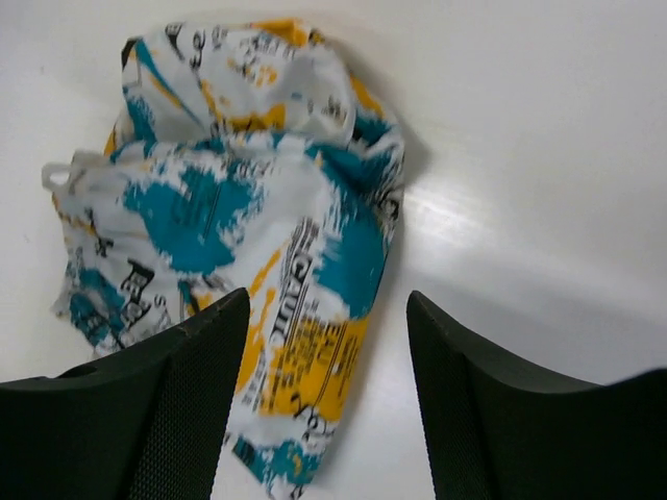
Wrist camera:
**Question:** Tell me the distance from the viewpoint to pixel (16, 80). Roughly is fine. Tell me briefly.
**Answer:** From the lens, pixel (16, 80) is about 42 cm away.

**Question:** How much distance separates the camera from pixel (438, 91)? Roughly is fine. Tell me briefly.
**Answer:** The range from the camera to pixel (438, 91) is 24 cm.

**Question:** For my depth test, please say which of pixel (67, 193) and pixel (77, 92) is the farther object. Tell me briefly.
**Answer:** Of pixel (67, 193) and pixel (77, 92), the one farther from the camera is pixel (77, 92).

